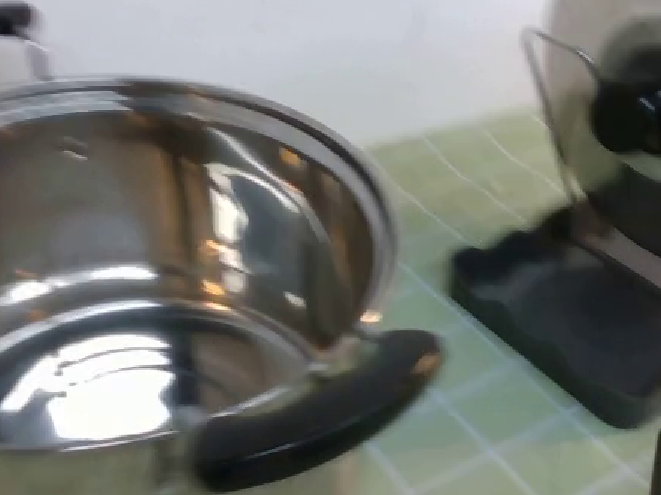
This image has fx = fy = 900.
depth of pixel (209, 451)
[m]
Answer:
Pixel (209, 451) appears at a camera distance of 0.227 m.
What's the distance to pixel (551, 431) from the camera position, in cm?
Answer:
The camera sees pixel (551, 431) at a depth of 45.5 cm.
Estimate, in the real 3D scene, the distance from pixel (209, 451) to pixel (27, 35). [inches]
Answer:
Pixel (209, 451) and pixel (27, 35) are 12.1 in apart.
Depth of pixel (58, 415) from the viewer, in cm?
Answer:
Measured from the camera, pixel (58, 415) is 46.0 cm away.
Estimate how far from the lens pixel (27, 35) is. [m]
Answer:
Pixel (27, 35) is at a depth of 0.461 m.
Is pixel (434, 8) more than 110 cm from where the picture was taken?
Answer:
Nope.
